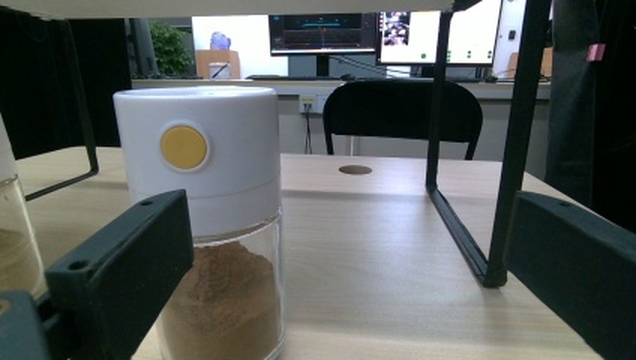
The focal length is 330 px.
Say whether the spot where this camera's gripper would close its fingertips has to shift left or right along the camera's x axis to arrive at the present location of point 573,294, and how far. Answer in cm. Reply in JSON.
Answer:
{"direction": "right", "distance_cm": 4.5}

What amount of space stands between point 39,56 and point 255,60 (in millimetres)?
3462

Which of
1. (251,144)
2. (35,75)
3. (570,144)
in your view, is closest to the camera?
(251,144)

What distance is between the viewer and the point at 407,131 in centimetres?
92.8

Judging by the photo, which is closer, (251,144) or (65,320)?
(65,320)

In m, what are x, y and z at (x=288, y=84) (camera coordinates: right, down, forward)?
(-0.135, -0.448, 1.553)

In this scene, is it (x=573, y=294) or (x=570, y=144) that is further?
(x=570, y=144)

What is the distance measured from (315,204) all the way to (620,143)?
1.253 meters

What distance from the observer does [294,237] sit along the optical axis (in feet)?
0.938

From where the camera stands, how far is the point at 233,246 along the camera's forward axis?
122mm

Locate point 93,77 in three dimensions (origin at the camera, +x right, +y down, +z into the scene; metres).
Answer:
(-0.907, -0.412, 1.311)

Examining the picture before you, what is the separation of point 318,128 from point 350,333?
1454 mm

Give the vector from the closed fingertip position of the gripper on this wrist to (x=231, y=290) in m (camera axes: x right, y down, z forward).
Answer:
(-0.042, 0.037, 0.015)

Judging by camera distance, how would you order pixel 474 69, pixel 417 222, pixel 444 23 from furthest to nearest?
pixel 474 69
pixel 444 23
pixel 417 222

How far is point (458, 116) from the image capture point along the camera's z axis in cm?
86.4

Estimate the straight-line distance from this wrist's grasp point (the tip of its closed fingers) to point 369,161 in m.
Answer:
0.435

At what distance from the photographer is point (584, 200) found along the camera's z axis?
1.149 meters

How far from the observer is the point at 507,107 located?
147.3cm

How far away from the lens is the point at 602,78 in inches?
41.96

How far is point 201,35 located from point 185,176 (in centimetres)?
513.0

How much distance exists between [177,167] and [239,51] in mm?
4882

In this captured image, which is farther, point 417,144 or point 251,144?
point 417,144

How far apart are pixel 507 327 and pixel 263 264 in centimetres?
14.8

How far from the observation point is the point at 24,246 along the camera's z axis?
0.187m

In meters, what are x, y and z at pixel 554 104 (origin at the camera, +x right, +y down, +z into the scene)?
(0.879, -0.276, 1.197)

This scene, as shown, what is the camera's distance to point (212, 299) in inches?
4.97

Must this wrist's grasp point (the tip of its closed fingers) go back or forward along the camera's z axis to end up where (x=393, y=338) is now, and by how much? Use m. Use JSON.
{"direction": "forward", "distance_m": 0.064}
